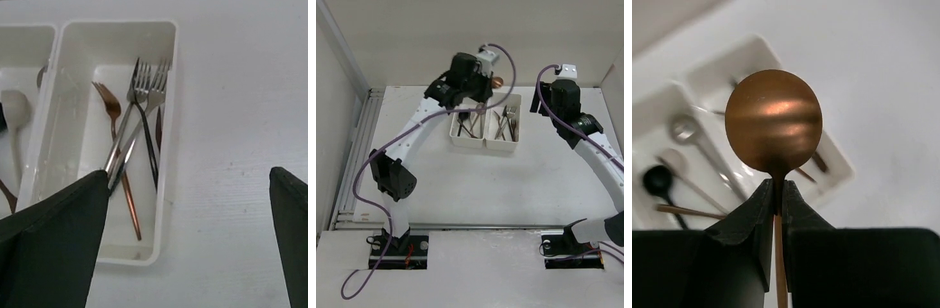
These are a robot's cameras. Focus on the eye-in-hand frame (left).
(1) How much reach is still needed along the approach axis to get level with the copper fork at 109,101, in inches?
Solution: 10.0 in.
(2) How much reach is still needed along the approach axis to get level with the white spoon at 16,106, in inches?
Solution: 9.2 in.
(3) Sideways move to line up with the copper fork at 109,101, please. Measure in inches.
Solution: 4.5 in to the left.
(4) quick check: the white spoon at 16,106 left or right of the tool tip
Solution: Left.
